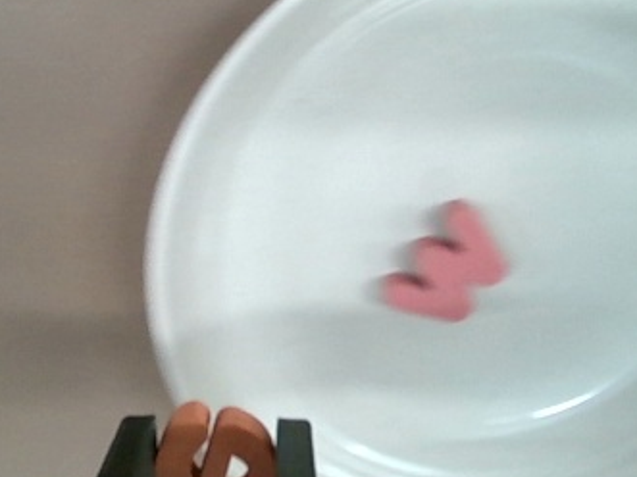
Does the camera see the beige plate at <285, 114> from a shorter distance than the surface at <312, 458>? no
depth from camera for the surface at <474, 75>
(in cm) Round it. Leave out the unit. 20
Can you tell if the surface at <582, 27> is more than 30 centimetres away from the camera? no
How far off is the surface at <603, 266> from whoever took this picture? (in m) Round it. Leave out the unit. 0.22
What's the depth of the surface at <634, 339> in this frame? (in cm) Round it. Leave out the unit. 23
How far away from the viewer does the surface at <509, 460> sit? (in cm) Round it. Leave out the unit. 25
